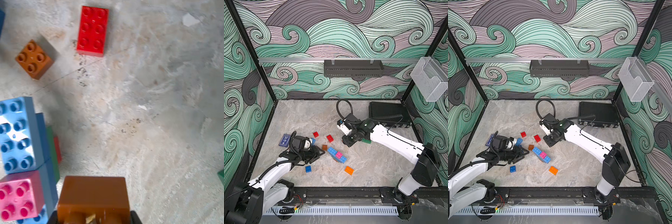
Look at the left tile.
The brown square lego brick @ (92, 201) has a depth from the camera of 0.077 m.
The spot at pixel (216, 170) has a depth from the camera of 0.253 m.
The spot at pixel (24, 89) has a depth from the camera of 0.230 m.
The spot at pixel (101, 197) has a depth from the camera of 0.080 m.
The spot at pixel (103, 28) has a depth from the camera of 0.213 m.
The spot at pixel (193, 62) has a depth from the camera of 0.244 m.
